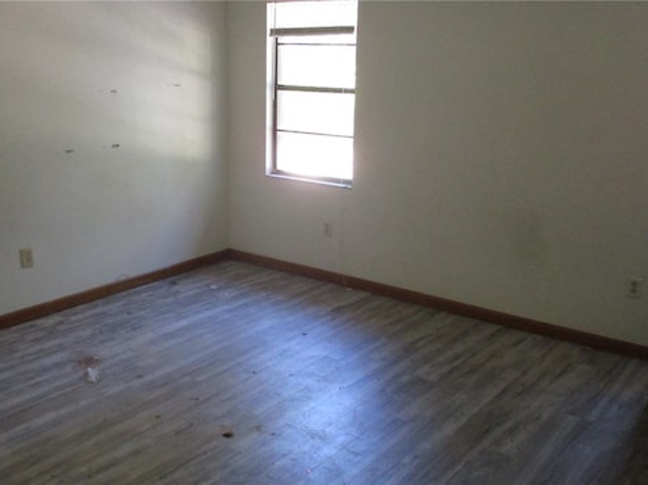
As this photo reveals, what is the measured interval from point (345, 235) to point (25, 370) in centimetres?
239

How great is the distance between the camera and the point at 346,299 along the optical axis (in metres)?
4.74

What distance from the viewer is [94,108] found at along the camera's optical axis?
4323mm

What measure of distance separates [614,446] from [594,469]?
0.24 m

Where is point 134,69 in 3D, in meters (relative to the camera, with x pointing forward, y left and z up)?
(4.54, 1.29, 1.18)

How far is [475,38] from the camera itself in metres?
4.09

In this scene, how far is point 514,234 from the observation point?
4.17 meters

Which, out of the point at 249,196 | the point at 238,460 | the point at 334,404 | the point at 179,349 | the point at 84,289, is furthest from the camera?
the point at 249,196

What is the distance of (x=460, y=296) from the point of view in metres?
4.47

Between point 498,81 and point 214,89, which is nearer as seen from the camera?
point 498,81

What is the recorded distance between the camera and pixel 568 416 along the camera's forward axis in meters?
3.16

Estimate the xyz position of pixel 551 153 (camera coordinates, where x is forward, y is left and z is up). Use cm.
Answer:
(395, -131, 52)

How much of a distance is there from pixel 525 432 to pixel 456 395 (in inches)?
16.5

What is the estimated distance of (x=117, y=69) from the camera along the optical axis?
174 inches

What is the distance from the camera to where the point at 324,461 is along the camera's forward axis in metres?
2.72

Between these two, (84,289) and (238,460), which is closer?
(238,460)

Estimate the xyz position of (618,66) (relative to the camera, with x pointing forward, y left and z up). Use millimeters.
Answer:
(3659, -1573, 939)

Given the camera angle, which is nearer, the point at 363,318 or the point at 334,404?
the point at 334,404

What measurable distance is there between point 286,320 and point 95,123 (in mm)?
1793

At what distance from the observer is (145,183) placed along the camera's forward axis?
15.7 ft

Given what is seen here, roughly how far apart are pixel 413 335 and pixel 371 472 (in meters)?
1.52

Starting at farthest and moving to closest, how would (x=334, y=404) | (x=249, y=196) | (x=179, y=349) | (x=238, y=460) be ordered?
(x=249, y=196) > (x=179, y=349) > (x=334, y=404) > (x=238, y=460)

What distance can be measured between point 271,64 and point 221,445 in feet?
10.5
